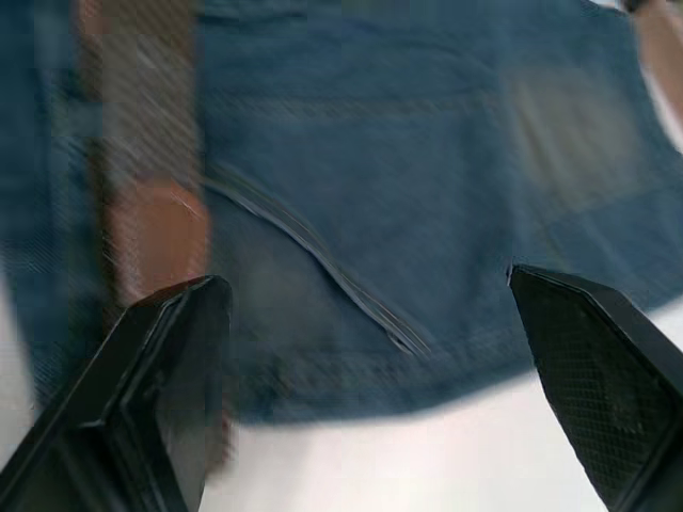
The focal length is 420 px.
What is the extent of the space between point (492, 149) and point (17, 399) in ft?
0.882

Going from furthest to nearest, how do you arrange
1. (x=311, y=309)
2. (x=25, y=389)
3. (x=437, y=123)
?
(x=437, y=123) → (x=311, y=309) → (x=25, y=389)

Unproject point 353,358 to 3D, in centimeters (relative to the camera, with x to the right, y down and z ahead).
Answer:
(0.6, 4.7, 18.5)

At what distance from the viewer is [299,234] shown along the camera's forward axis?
0.640 feet

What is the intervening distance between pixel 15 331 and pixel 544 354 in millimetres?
168

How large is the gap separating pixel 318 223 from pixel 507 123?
16.4cm

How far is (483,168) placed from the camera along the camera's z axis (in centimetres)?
26.0

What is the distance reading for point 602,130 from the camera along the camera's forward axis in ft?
1.109

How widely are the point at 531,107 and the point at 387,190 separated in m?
0.154

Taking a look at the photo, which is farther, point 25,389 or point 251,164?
point 251,164

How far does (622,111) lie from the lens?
362 mm

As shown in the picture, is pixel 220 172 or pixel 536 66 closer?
pixel 220 172

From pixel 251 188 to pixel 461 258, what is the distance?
0.390 feet

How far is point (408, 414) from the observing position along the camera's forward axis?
193 mm

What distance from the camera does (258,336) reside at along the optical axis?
0.171m

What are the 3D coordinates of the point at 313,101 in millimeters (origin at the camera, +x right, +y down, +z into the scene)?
(-15, -82, 227)

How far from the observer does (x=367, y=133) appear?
237 mm

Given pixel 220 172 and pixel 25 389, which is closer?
pixel 25 389

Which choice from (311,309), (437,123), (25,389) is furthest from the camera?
(437,123)

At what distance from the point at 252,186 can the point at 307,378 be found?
0.089m

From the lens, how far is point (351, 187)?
0.220m

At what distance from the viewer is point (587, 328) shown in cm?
7.1

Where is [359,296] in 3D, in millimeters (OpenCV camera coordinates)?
(9, 20, 199)
